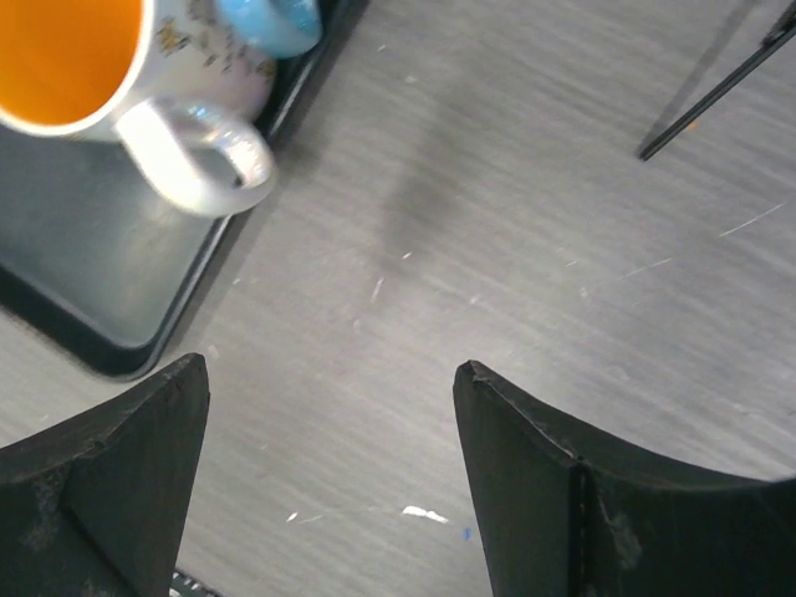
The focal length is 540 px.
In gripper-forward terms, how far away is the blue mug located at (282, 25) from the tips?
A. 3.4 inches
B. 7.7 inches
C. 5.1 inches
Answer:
C
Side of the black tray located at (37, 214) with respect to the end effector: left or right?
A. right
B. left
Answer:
B
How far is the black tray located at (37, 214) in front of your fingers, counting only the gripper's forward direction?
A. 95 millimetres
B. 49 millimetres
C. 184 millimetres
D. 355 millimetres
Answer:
C
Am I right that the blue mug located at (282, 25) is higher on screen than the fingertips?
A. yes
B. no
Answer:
A
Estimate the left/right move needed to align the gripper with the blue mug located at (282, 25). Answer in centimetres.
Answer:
1.8 centimetres left
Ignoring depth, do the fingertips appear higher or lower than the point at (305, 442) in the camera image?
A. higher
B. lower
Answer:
A
